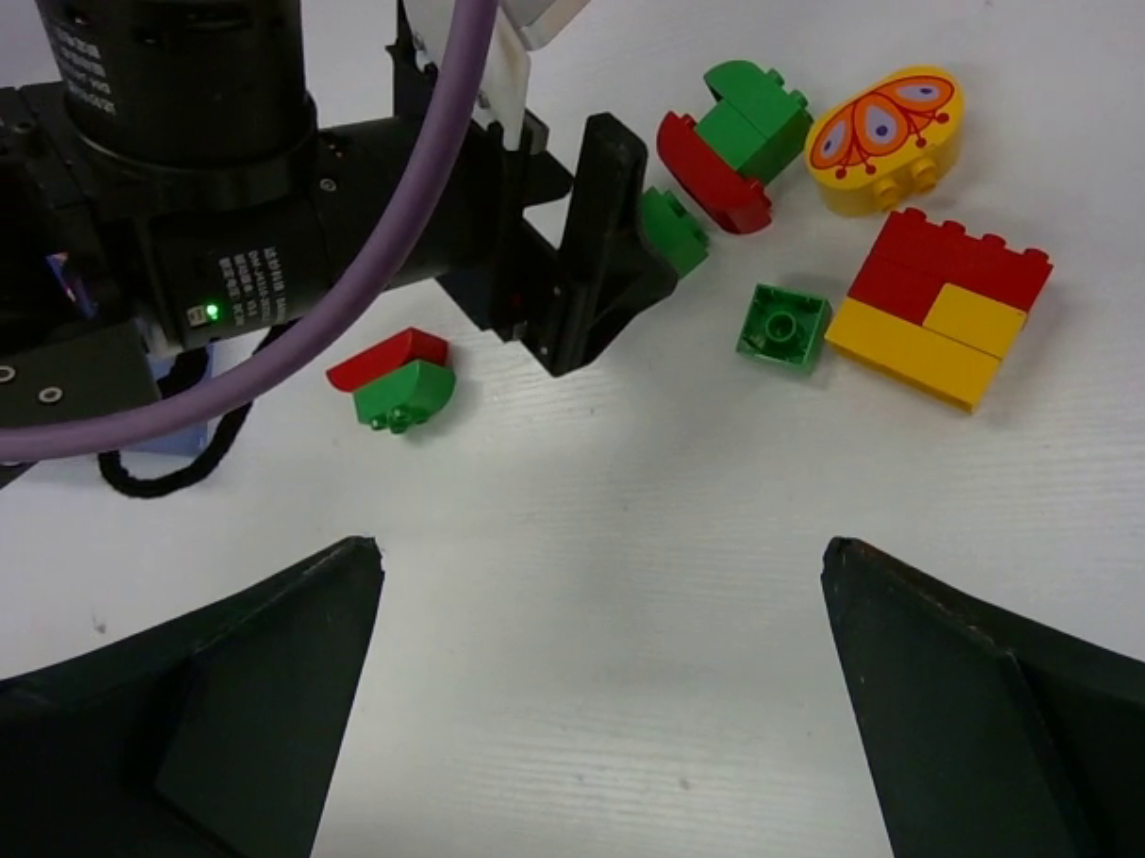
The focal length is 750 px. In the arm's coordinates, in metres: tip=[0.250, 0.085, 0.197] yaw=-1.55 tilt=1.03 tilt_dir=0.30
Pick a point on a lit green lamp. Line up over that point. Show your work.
Lit green lamp: pixel (214, 312)
Going straight down, the gripper lands at: (792, 543)
Gap right in the image ≈ -0.125 m
Gap up in the image ≈ 0.069 m
Image right, in the arm's axes = (cos(yaw), sin(yaw)) = (cos(-1.55), sin(-1.55)) = (0.021, -1.000)
Image up, in the arm's axes = (-sin(yaw), cos(yaw)) = (1.000, 0.021)
Move = gap right × image right + gap up × image up = -0.125 × (0.021, -1.000) + 0.069 × (1.000, 0.021) = (0.066, 0.126) m
Goal = tip + move = (0.250, 0.085) + (0.066, 0.126) = (0.316, 0.211) m
Distance to move = √(0.066² + 0.126²) = 0.142 m
Lined up to begin with (within 0.02 m)? 0.142 ≥ 0.02, so no
